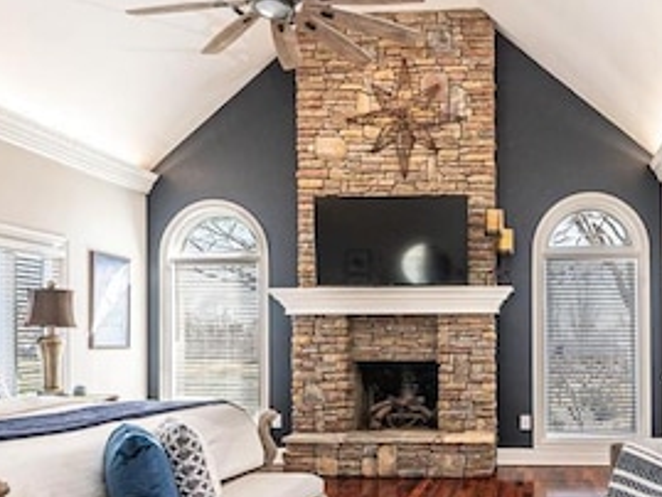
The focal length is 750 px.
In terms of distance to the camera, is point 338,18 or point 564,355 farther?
point 564,355

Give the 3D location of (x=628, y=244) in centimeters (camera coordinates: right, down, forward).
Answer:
(275, -5, 659)

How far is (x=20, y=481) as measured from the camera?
8.75ft

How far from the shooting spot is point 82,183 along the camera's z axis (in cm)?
701

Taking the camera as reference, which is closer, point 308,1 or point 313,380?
point 308,1

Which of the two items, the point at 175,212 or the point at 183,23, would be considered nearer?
the point at 183,23

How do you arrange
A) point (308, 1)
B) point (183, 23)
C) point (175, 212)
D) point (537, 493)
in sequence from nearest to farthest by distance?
point (308, 1) → point (537, 493) → point (183, 23) → point (175, 212)

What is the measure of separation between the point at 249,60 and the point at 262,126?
24.2 inches

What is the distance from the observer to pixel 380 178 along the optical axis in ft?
23.1

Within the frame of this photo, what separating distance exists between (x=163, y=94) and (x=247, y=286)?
186 centimetres

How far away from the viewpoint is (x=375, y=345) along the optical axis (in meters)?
6.94

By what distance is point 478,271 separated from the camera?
6689 mm

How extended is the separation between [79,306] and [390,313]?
2546 mm

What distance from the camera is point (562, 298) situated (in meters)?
6.71

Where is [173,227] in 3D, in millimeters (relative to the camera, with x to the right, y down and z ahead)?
(-1438, -162, 7856)

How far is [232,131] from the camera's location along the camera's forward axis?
7.80 m

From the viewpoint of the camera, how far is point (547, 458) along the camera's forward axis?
648cm

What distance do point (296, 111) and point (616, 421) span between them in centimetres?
419

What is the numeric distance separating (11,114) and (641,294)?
517 centimetres

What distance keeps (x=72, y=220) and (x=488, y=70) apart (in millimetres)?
3765

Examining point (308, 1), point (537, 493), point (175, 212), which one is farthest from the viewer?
point (175, 212)

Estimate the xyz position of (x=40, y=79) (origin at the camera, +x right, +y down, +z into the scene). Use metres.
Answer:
(-1.98, -1.16, 6.15)

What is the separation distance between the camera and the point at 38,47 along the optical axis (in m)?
5.85
